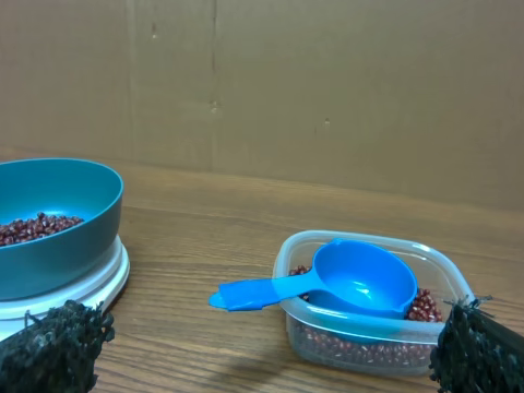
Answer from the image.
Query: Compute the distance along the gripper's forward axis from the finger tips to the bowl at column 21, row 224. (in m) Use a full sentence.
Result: In the pointing direction, the distance still to close between the jaws and the bowl at column 21, row 224 is 0.217 metres.
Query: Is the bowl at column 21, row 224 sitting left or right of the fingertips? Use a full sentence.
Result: The bowl at column 21, row 224 is positioned to the gripper's left.
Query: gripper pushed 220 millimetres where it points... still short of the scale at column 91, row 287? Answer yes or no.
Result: no
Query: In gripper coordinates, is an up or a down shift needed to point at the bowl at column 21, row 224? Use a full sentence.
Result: In the gripper's own frame, the vertical direction toward the bowl at column 21, row 224 is down.
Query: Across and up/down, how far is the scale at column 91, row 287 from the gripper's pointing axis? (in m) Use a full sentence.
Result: To line the gripper up with the scale at column 91, row 287 in its own frame, it should move 0.160 metres to the left and 0.129 metres down.
